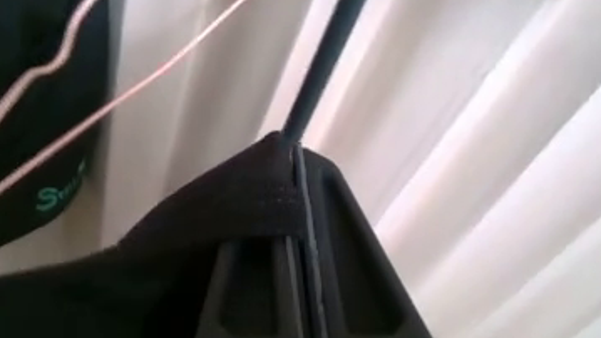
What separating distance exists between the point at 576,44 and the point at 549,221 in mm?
322

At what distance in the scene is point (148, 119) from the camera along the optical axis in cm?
72.0

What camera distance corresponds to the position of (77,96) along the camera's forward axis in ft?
2.009

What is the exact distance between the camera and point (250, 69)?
0.668 metres

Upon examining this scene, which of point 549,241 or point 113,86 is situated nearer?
point 113,86

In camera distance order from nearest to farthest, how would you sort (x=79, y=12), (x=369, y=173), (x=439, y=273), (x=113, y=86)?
(x=79, y=12)
(x=113, y=86)
(x=369, y=173)
(x=439, y=273)

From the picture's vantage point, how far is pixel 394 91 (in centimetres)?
72.1

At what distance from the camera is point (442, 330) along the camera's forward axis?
44.75 inches

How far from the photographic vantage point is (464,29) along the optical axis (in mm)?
651

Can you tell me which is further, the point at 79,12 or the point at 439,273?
the point at 439,273

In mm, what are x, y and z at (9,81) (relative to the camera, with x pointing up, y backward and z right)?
(91, -532, -299)

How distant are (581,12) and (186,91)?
0.492 m

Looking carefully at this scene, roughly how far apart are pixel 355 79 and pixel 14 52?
1.374 feet

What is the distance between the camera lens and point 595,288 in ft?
3.420

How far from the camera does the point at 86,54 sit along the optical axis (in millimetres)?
587

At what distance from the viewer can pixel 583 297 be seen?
106.4 centimetres

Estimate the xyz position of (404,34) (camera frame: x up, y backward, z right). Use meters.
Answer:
(0.164, -0.682, 0.124)

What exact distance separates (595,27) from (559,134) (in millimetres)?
156

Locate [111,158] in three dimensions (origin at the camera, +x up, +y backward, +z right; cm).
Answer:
(1.5, -72.5, -26.0)

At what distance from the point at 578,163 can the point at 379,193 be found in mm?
290

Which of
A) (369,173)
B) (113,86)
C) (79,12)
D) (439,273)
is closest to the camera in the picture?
(79,12)

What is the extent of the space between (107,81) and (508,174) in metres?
0.566
